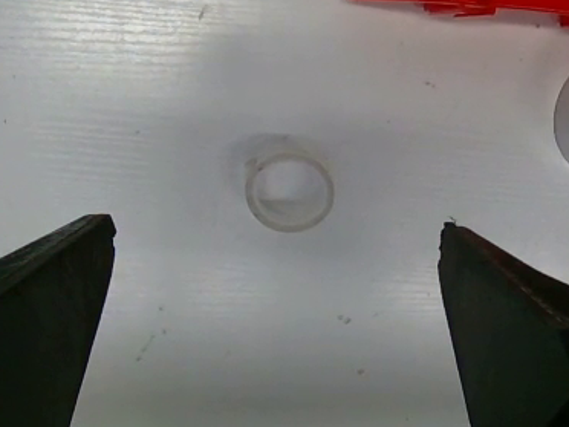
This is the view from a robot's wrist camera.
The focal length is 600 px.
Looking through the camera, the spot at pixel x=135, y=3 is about 33 centimeters away.
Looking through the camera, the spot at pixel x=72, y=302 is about 13 centimeters away.
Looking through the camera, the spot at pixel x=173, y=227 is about 37 centimeters away.
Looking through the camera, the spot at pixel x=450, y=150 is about 38 centimeters away.
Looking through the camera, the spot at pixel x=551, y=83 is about 37 centimeters away.
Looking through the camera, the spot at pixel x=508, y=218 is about 39 centimeters away.
